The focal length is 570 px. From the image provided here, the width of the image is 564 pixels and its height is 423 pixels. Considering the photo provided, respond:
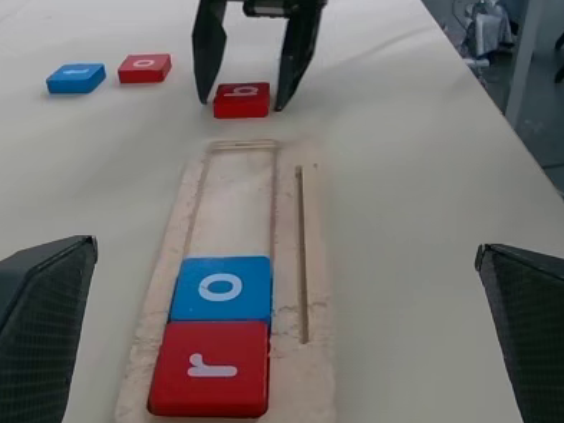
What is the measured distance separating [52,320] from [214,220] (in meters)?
0.153

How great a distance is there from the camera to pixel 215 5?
0.314 meters

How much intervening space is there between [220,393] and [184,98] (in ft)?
0.787

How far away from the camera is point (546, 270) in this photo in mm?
82

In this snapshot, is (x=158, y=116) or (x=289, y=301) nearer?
(x=289, y=301)

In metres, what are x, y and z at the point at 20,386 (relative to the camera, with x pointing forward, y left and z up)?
(0.065, 0.031, -0.021)

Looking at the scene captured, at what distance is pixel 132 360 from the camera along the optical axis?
0.164 meters

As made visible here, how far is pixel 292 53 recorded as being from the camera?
312mm

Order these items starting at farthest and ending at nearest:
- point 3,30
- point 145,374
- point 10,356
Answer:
point 3,30, point 145,374, point 10,356

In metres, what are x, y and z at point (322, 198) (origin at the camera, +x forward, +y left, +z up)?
(0.244, -0.017, 0.005)

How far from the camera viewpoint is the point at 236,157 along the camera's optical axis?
27.6cm

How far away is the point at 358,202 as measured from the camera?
0.239 metres

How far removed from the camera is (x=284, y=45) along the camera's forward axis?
316 mm

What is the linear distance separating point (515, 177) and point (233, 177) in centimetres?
12.5

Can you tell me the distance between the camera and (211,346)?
16.0cm

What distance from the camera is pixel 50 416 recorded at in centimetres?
7.4

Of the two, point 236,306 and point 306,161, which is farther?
point 306,161

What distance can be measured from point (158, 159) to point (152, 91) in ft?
0.319

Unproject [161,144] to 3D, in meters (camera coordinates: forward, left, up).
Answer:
(0.296, 0.064, 0.035)

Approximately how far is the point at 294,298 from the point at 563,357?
0.111 meters

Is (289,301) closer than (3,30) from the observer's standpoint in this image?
Yes

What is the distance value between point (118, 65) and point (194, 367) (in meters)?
0.309

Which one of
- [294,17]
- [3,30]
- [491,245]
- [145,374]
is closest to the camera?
[491,245]
